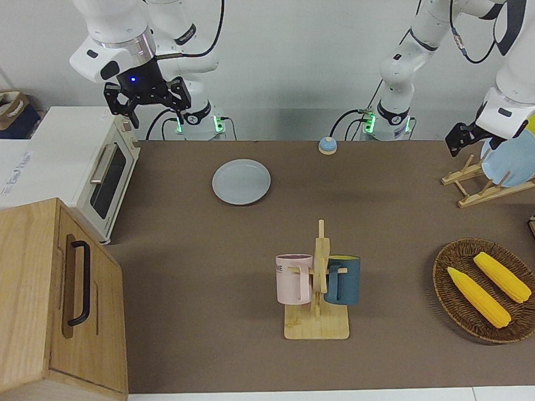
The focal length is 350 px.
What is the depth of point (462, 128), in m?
0.69
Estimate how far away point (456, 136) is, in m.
0.70
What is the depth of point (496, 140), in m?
0.76
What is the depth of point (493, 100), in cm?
59.4
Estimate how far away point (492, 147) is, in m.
0.78
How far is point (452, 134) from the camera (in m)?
0.72
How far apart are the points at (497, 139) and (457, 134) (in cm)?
12.8
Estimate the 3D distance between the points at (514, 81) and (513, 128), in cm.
7.6
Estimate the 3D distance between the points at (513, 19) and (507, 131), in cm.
17.2
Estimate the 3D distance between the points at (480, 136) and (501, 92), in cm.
13.2
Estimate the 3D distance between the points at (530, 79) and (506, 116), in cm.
7.0
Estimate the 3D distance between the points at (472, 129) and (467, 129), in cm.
0.9
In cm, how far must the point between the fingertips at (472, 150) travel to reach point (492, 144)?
4.3
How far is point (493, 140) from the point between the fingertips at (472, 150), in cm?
4.6
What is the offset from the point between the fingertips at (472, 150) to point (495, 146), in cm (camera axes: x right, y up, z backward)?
4.3, 0.5, 1.7
